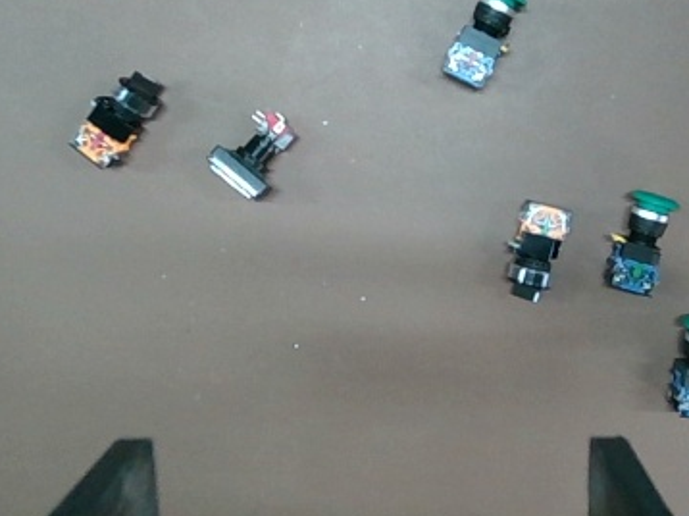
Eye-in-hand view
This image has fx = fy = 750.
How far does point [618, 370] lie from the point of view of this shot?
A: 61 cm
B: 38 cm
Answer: A: 61 cm
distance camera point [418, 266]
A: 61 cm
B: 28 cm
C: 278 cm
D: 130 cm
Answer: A: 61 cm
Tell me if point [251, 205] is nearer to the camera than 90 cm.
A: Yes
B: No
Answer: A: Yes
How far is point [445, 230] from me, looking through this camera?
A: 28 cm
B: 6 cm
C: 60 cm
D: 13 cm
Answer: C: 60 cm
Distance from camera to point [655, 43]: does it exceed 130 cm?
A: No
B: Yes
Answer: A: No
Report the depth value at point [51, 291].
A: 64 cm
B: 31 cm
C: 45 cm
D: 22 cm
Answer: A: 64 cm
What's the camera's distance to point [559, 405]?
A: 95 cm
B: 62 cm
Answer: B: 62 cm
